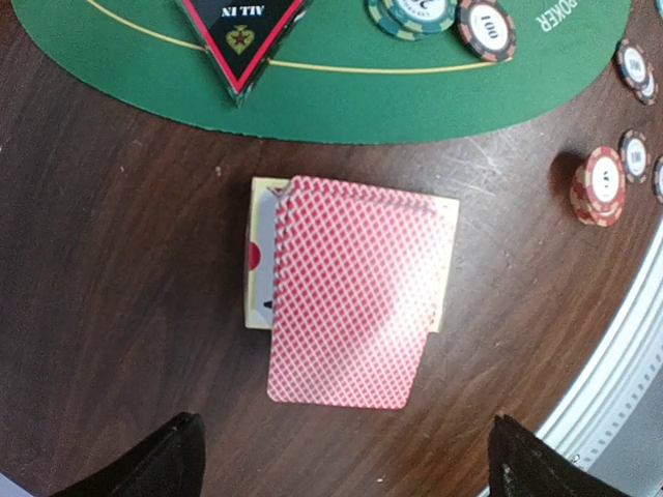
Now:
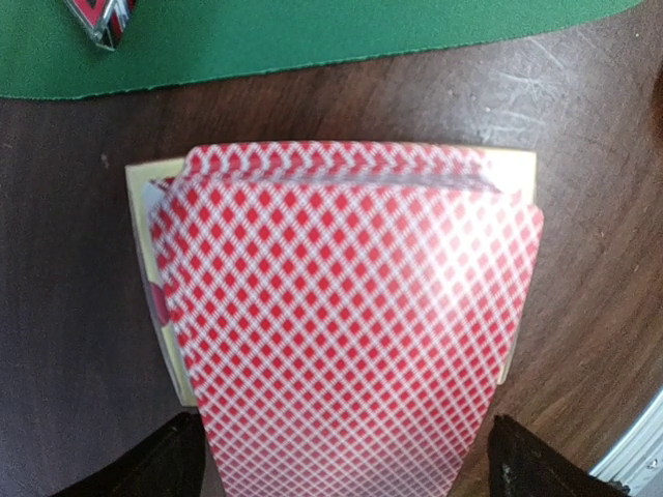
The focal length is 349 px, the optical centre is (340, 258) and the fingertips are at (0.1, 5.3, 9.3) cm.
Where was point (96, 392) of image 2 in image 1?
[155, 333]
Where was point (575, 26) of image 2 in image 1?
[497, 130]
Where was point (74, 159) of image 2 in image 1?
[195, 165]
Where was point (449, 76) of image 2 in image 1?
[419, 156]
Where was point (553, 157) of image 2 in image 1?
[475, 206]
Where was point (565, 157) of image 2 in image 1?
[483, 206]
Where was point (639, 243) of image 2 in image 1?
[536, 264]
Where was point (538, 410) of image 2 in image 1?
[468, 377]
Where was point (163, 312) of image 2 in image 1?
[254, 260]
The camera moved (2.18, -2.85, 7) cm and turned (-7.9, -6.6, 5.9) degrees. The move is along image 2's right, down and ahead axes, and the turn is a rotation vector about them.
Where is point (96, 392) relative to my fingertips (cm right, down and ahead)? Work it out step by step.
Same point in image 1: (155, 333)
Lens distortion: too large to triangulate
Depth by eye ≈ 10.7 cm
Right of the camera ≈ -9.5 cm
Down from the camera ≈ 5.3 cm
From the fingertips = (right, down, depth) - fingertips = (-9.5, 5.3, 10.7) - (0.1, 5.3, 9.3) = (-9.6, 0.0, 1.4) cm
Would the fingertips close on that exact spot? no
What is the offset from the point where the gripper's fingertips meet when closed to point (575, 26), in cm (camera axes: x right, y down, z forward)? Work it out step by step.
Same point in image 1: (497, 130)
Lens distortion: too large to triangulate
Depth by eye ≈ 7.3 cm
Right of the camera ≈ 7.2 cm
Down from the camera ≈ -7.1 cm
From the fingertips = (right, down, depth) - fingertips = (7.2, -7.1, 7.3) - (0.1, 5.3, 9.3) = (7.1, -12.4, -2.0) cm
Would the fingertips close on that exact spot? no
